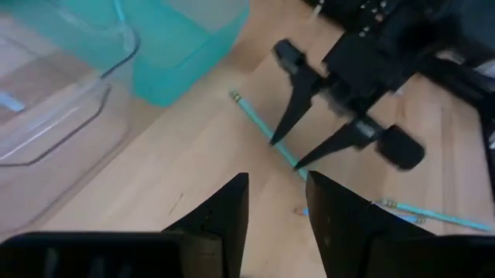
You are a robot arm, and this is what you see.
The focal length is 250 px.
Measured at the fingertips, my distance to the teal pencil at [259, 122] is 21.9 cm.
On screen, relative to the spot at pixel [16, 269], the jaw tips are higher.
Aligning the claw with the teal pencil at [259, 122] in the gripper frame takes 0.2 cm right and 3.2 cm down.
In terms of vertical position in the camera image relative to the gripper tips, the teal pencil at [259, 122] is further up.
